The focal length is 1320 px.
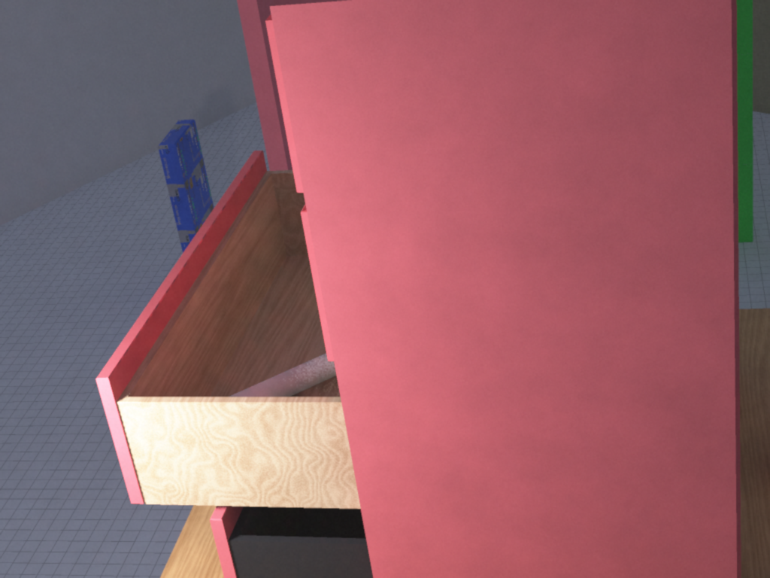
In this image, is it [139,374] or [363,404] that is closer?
[363,404]

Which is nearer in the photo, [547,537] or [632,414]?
[632,414]

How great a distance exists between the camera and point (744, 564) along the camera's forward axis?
4.194ft

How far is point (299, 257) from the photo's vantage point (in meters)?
1.61

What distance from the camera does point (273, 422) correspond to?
113.8cm

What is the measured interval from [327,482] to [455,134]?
36.5 cm

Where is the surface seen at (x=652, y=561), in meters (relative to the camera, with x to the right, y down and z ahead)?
(0.223, 0.227, 1.104)

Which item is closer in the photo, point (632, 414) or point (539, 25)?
point (539, 25)

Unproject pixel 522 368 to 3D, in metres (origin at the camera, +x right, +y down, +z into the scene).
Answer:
(0.107, 0.062, 1.035)

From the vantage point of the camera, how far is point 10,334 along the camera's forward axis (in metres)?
3.84

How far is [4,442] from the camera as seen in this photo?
3.34m

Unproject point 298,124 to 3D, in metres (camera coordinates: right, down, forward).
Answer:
(-0.063, -0.120, 0.968)

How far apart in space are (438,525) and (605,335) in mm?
243

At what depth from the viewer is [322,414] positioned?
112.2 cm

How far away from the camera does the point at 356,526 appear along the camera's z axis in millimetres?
1385

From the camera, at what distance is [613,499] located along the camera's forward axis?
1.08 meters

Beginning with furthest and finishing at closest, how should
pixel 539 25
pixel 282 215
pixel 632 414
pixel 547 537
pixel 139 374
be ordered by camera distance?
pixel 282 215 > pixel 139 374 > pixel 547 537 > pixel 632 414 > pixel 539 25

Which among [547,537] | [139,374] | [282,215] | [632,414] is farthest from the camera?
[282,215]

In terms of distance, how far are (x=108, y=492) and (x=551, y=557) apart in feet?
6.99

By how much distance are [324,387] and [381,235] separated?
0.37 m

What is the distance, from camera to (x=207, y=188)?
3.80 metres

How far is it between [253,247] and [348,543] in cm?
42.7

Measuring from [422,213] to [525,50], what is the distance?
149mm
